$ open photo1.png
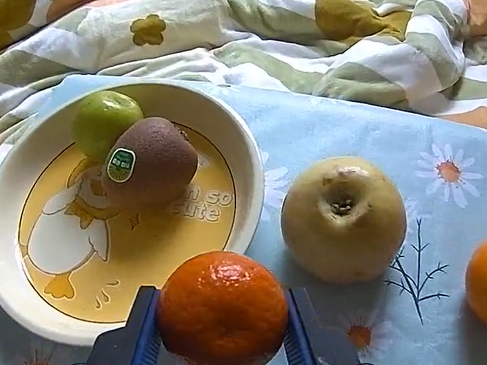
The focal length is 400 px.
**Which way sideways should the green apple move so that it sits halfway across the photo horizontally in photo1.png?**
right

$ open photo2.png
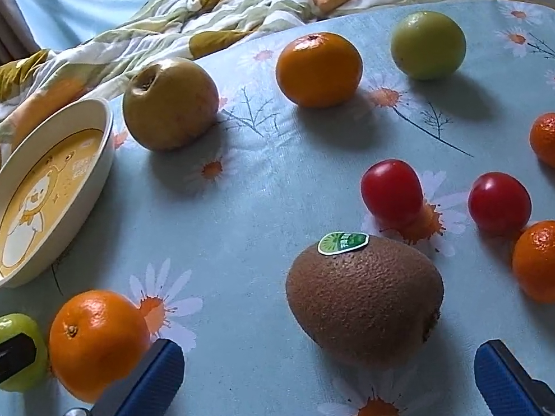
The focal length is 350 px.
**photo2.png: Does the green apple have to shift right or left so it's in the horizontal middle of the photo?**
left

